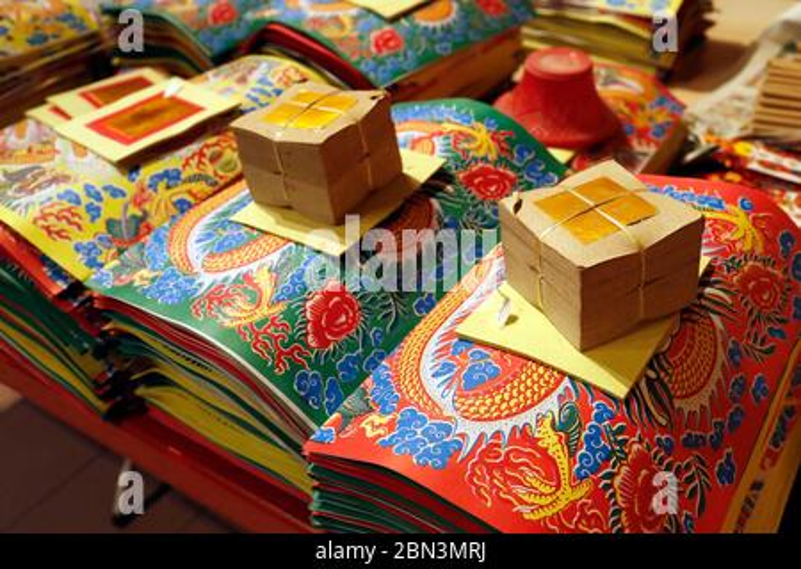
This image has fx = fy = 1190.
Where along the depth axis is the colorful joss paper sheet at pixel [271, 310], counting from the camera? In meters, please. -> Approximately 0.745 metres.
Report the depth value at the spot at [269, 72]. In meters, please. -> Approximately 1.005 metres.
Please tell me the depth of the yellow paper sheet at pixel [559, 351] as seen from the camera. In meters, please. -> Approximately 0.670 metres.
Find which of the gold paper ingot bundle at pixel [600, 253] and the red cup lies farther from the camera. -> The red cup.
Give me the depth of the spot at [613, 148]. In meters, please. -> Approximately 1.003 metres.
